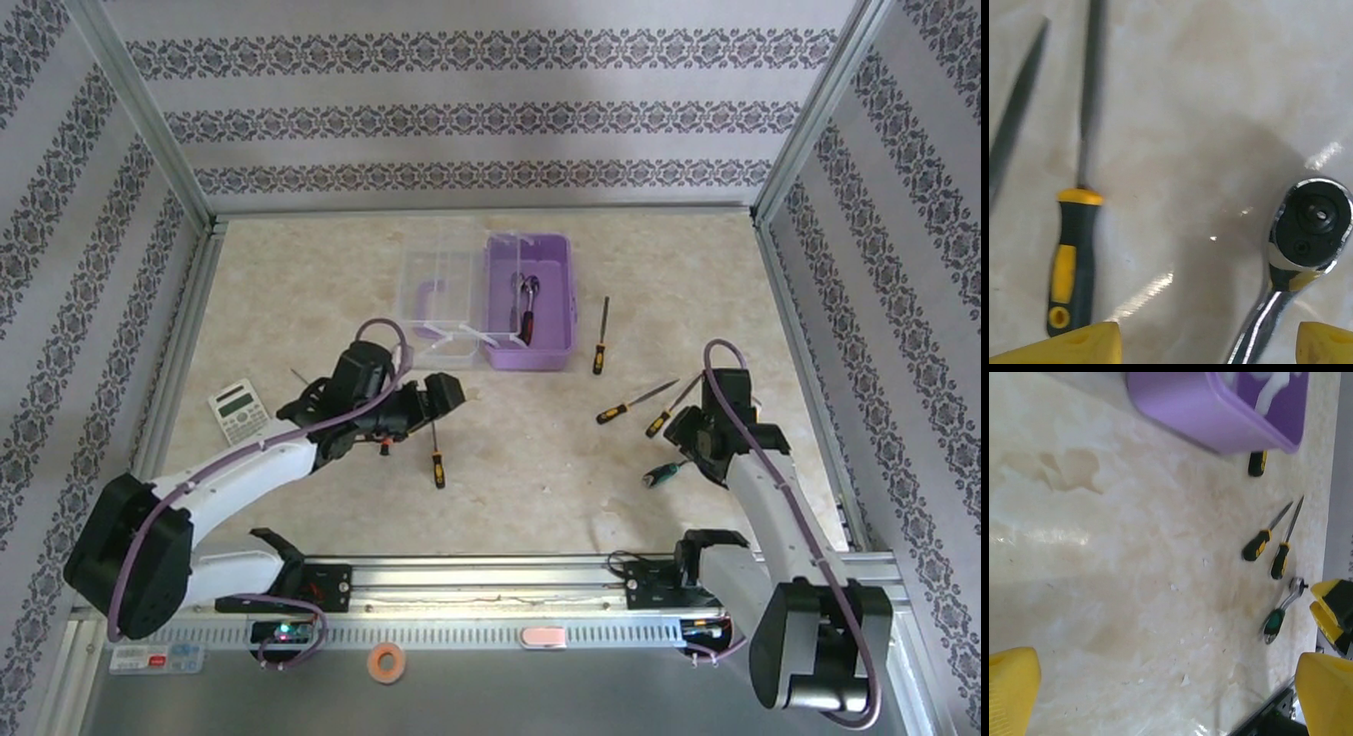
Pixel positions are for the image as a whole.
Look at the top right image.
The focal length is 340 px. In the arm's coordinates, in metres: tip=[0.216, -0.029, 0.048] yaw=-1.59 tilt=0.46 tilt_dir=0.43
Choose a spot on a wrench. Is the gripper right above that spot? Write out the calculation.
Wrench: pixel (1292, 276)
Where the gripper would land: (1230, 295)
Gap right in the image: about 0.023 m
Gap up in the image: about 0.012 m
Image right, in the arm's axes = (cos(yaw), sin(yaw)) = (cos(-1.59), sin(-1.59)) = (-0.019, -1.000)
Image up, in the arm's axes = (-sin(yaw), cos(yaw)) = (1.000, -0.019)
Move = gap right * image right + gap up * image up = 0.023 * (-0.019, -1.000) + 0.012 * (1.000, -0.019) = (0.012, -0.023) m
Target = tip + move = (0.216, -0.029) + (0.012, -0.023) = (0.228, -0.052) m
Distance to move = sqrt(0.012^2 + (-0.023)^2) = 0.026 m
Lined up (within 0.02 m)? 0.026 >= 0.02, so no
